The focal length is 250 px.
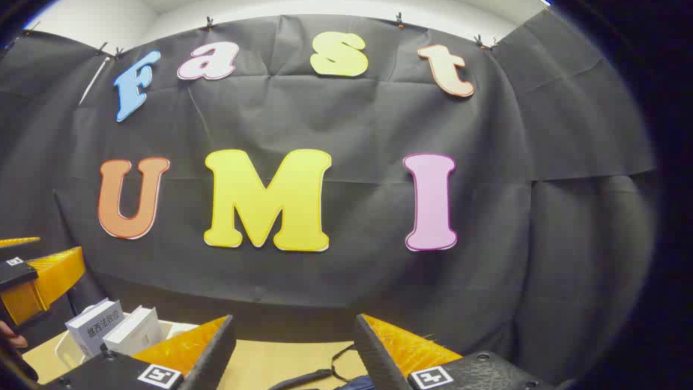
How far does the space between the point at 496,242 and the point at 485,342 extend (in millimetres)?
429

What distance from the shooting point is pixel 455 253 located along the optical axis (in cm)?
68.9

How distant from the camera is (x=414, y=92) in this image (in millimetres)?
729

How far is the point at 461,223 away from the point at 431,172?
0.195 meters

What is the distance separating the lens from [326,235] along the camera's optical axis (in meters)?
0.650

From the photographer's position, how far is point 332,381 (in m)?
0.457

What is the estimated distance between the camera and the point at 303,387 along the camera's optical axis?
0.419 meters

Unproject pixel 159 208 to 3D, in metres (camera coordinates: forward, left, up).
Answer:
(0.586, 0.550, -0.027)

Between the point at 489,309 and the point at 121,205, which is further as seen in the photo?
the point at 489,309

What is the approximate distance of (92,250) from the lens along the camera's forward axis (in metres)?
0.471

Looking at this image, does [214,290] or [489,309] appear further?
[489,309]

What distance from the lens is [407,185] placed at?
2.280 ft

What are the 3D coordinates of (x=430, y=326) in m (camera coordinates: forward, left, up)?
(0.678, -0.306, -0.467)

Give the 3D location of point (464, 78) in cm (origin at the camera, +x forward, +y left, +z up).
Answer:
(73.4, -44.8, 48.7)

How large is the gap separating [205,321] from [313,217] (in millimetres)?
494

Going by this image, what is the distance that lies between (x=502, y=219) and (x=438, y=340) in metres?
0.509

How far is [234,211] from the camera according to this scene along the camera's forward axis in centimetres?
63.5

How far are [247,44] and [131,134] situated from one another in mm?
561

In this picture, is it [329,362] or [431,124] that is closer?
[329,362]

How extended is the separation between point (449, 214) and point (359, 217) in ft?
0.898

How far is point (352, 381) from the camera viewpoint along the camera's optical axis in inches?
17.59
